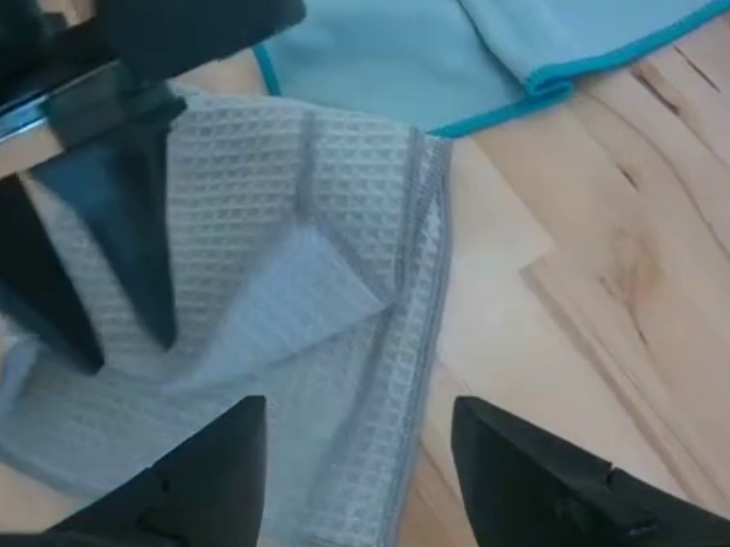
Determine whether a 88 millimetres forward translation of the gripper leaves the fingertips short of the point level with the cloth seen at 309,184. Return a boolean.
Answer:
true
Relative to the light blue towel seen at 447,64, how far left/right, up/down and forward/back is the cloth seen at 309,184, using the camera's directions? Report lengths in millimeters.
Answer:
67 left, 62 down and 17 back
